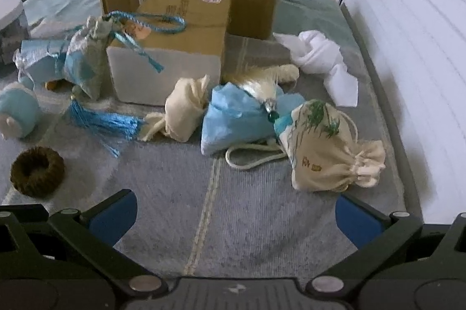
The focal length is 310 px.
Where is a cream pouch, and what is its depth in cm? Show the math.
Position in the image: (184, 108)
Edges: (171, 138), (179, 78)
Apparent size = sqrt((179 - 171)^2 + (138 - 78)^2) = 61 px
Actual size ≈ 4.7 cm
Depth = focal length * actual size / apparent size = 310 * 4.7 / 61 = 23.9 cm
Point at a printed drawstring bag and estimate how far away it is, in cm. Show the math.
Position in the image: (325, 154)
Edges: (331, 191), (333, 106)
Apparent size = sqrt((333 - 331)^2 + (191 - 106)^2) = 85 px
Actual size ≈ 6.1 cm
Depth = focal length * actual size / apparent size = 310 * 6.1 / 85 = 22.2 cm
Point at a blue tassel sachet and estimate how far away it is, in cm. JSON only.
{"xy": [86, 64], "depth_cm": 24.7}
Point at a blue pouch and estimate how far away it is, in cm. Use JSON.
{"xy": [238, 120], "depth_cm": 21.7}
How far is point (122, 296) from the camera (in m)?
0.053
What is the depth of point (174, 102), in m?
0.224
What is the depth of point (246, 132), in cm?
22.5
